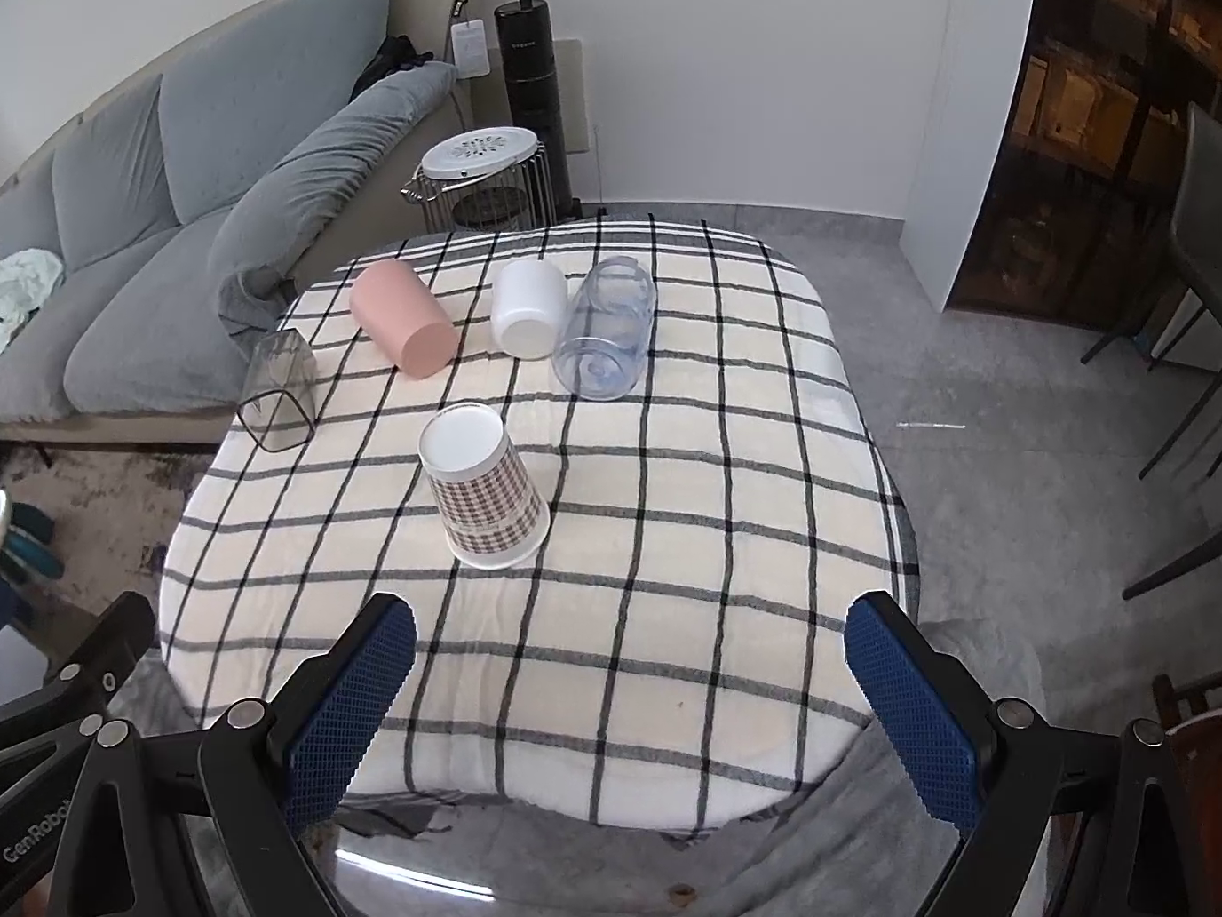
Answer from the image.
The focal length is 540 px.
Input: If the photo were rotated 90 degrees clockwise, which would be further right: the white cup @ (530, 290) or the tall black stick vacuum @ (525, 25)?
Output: the tall black stick vacuum
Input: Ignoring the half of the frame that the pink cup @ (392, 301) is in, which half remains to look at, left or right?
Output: right
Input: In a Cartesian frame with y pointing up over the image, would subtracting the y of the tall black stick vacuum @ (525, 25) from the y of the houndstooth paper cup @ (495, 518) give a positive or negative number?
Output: negative
